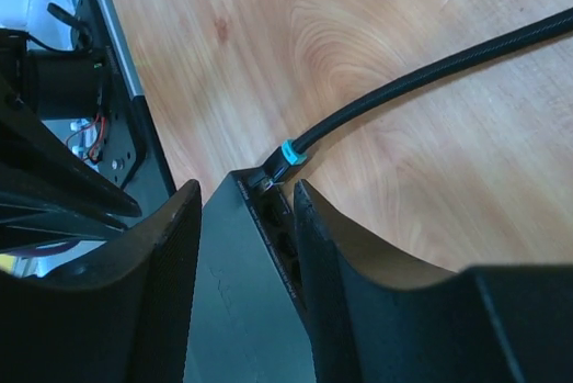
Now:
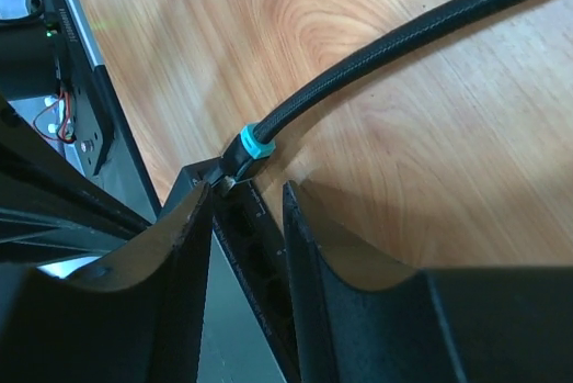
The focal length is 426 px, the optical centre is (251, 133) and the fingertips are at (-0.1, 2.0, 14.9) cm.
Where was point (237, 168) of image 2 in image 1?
[275, 173]
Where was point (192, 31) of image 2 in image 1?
[239, 72]
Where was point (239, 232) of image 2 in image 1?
[271, 223]
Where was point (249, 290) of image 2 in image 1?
[279, 264]
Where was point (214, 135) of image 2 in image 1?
[249, 153]
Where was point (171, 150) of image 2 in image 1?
[204, 167]
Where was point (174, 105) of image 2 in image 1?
[214, 131]
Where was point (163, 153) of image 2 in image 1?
[195, 169]
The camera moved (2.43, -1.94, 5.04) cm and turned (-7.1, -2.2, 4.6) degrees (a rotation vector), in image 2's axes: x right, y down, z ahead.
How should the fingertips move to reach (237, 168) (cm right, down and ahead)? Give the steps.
Match in image 1: (275, 173)
Lens distortion: small
Corrected for the turn = (275, 173) rotated by (7.1, 2.2, -4.6) degrees = (292, 117)
Disparity in x = 292 − 237 = 55 px
Pixels from centre = 292 − 251 = 41 px
Depth = (focal length × move right − pixels from centre × move ahead) / disparity = (426 × 2.43 − 41 × 5.04) / 55 = (1035.18 − 206.64) / 55 = 828.54 / 55 = 15.1 cm
Right of the camera = (x − centre x) × depth / focal length = (237 − 251) × 15.1 / 426 = -0.5 cm
Down from the camera = (y − centre y) × depth / focal length = (168 − 133) × 15.1 / 426 = 1.2 cm
Offset = (right, down, depth) − fingertips = (-0.5, 1.2, 15.1) − (-0.1, 2.0, 14.9) = (-0.4, -0.8, 0.2) cm
Would closing now pinch that exact spot? maybe
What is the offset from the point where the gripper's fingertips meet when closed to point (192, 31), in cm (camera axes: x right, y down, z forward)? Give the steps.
Match in image 1: (239, 72)
Lens distortion: small
Corrected for the turn = (239, 72) rotated by (7.1, 2.2, -4.6) degrees = (248, 18)
Disparity in x = 248 − 192 = 56 px
Pixels from centre = 248 − 251 = -3 px
Depth = (focal length × move right − pixels from centre × move ahead) / disparity = (426 × 2.43 − (-3) × 5.04) / 56 = (1035.18 − (-15.12)) / 56 = 1050.3 / 56 = 18.8 cm
Right of the camera = (x − centre x) × depth / focal length = (192 − 251) × 18.8 / 426 = -2.6 cm
Down from the camera = (y − centre y) × depth / focal length = (31 − 133) × 18.8 / 426 = -4.5 cm
Offset = (right, down, depth) − fingertips = (-2.6, -4.5, 18.8) − (-0.1, 2.0, 14.9) = (-2.5, -6.5, 3.9) cm
Would closing now pinch that exact spot? no
